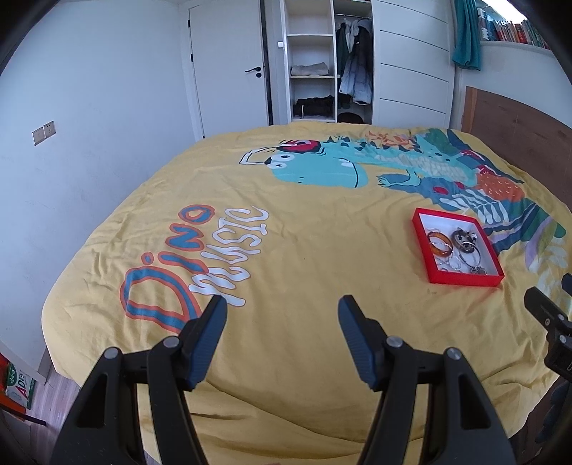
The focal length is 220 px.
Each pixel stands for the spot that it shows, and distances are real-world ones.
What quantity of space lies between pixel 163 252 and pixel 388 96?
69.53 inches

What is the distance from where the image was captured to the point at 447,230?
0.444 metres

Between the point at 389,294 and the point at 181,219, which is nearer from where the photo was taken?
the point at 389,294

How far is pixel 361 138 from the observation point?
0.988 m

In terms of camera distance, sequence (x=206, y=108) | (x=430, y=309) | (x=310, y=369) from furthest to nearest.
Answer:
(x=206, y=108) → (x=430, y=309) → (x=310, y=369)

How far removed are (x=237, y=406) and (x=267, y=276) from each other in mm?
227

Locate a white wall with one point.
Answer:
(89, 125)

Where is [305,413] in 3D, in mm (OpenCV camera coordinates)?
(28, 215, 211)

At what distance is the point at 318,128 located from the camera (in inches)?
43.55

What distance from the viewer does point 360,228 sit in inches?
18.79

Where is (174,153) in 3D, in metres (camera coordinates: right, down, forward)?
(-1.104, -0.889, 1.908)

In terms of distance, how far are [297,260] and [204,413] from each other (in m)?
0.306

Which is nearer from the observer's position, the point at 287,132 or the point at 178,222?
the point at 178,222

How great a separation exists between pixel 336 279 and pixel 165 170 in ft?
3.056

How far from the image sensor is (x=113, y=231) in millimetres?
526

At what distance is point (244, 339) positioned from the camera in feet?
0.960

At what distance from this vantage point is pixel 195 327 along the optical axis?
3.41 inches

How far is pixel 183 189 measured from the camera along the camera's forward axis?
26.33 inches
